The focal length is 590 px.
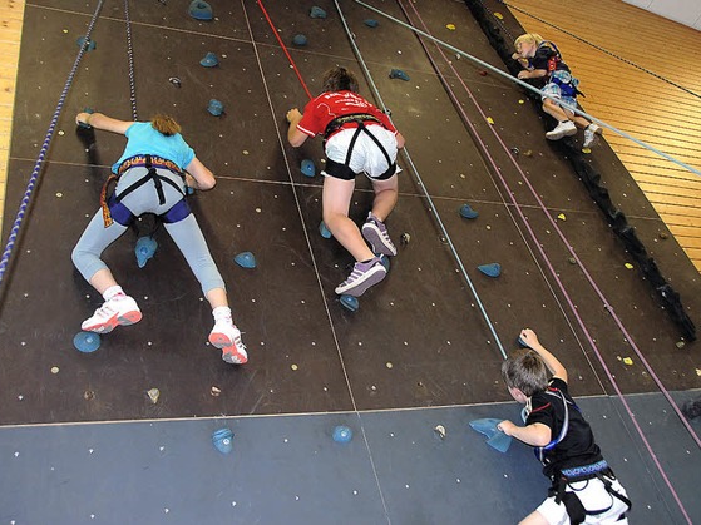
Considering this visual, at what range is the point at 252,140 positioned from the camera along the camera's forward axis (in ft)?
10.2

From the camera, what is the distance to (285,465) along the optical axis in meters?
2.02

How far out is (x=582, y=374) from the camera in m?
2.84

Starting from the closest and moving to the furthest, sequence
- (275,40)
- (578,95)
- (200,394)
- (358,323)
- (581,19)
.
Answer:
(200,394) → (358,323) → (275,40) → (578,95) → (581,19)

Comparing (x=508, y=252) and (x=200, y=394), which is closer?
(x=200, y=394)

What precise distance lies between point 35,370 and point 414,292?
159 cm

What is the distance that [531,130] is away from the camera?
4281 mm

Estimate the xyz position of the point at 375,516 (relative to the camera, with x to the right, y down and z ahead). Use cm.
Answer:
(9, 87, 201)

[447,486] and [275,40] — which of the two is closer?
[447,486]

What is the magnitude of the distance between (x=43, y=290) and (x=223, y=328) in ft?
2.26

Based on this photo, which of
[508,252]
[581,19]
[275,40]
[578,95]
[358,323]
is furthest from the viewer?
[581,19]

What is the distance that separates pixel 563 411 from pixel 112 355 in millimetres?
1623

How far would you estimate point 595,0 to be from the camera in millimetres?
6975

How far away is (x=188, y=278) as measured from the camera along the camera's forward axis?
2.40 metres

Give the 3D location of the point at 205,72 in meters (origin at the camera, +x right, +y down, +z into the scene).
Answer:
(-0.83, -1.09, 3.37)

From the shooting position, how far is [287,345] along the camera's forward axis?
2.35 m

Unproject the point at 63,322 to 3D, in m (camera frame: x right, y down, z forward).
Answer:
(-1.02, 0.21, 2.10)

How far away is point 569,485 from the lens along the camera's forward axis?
207 centimetres

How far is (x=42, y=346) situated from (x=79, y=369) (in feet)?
0.51

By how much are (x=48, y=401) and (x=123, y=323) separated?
13.8 inches

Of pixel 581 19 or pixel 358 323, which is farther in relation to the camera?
pixel 581 19

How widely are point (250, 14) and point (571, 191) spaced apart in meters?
2.46

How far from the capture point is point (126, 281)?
2298 mm
